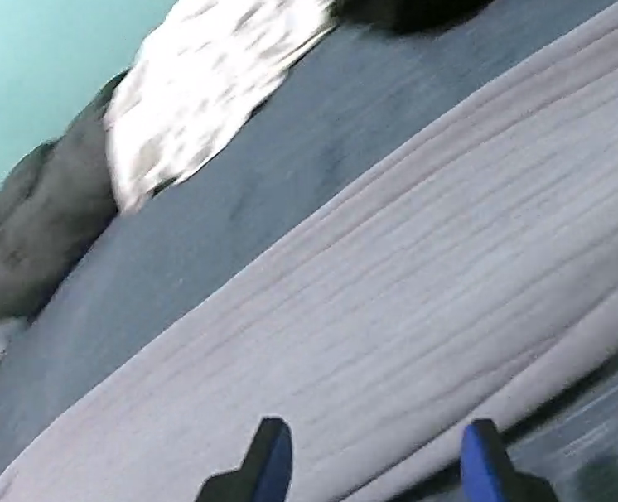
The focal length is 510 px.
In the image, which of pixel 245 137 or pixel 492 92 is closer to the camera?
pixel 492 92

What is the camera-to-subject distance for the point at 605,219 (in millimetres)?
160

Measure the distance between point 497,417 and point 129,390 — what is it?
0.940ft

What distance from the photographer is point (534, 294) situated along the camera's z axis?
0.17m

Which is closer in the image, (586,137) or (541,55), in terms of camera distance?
(586,137)

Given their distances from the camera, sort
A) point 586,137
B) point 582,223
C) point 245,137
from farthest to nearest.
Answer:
point 245,137 > point 586,137 > point 582,223

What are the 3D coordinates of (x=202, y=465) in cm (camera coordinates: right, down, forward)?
(-5.8, 11.0, 24.5)

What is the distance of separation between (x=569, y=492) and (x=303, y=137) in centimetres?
39.0

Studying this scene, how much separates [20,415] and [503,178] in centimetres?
81.2

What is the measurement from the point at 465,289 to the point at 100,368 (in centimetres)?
42.9

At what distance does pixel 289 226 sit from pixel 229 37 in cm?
47.9

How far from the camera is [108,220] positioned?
914mm

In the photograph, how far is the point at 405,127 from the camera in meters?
0.33

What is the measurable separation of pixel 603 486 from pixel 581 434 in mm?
20

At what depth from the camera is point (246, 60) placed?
69.8 cm

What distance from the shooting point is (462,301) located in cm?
18.8

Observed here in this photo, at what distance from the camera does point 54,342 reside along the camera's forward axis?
29.99 inches

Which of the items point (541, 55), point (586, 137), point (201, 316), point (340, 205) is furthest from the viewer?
point (201, 316)

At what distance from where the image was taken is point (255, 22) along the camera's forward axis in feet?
2.32

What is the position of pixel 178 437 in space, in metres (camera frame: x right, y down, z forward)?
(-0.079, 0.107, 0.278)

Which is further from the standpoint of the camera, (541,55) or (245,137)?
(245,137)

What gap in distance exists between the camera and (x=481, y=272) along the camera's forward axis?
190 millimetres

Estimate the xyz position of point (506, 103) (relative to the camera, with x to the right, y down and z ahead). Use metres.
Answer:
(0.098, -0.077, 0.238)
